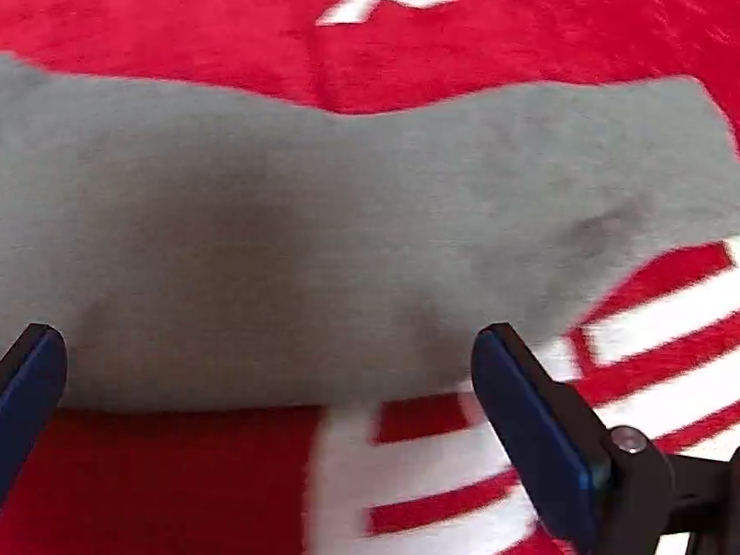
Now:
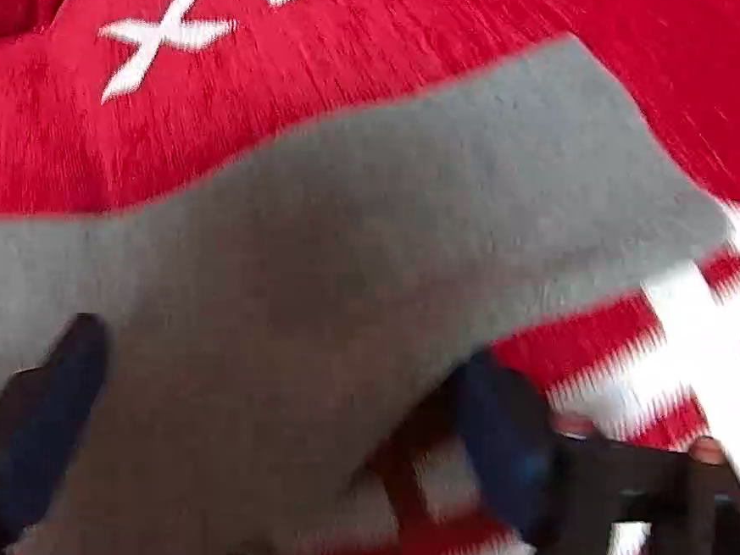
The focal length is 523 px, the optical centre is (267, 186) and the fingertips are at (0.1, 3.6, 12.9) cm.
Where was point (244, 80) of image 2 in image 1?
[462, 42]
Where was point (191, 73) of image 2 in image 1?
[412, 25]
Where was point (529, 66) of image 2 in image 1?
[671, 87]
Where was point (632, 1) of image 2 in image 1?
[725, 67]
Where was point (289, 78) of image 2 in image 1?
[500, 51]
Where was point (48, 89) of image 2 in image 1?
[264, 1]
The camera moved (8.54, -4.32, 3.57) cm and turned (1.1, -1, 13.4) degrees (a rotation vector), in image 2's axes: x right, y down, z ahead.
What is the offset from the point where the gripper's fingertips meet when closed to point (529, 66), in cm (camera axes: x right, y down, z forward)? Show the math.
In image 1: (671, 87)
Lens distortion: too large to triangulate
Depth ≈ 14.3 cm
Right of the camera ≈ 8.0 cm
Down from the camera ≈ -3.7 cm
From the fingertips = (right, down, depth) − fingertips = (8.0, -3.7, 14.3) − (0.1, 3.6, 12.9) = (7.9, -7.3, 1.4) cm
Between the fingers? no
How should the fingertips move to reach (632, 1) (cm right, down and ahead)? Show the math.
In image 1: (725, 67)
Lens distortion: too large to triangulate
Depth ≈ 14.6 cm
Right of the camera ≈ 13.2 cm
Down from the camera ≈ -6.7 cm
From the fingertips = (right, down, depth) − fingertips = (13.2, -6.7, 14.6) − (0.1, 3.6, 12.9) = (13.1, -10.3, 1.7) cm
Between the fingers? no
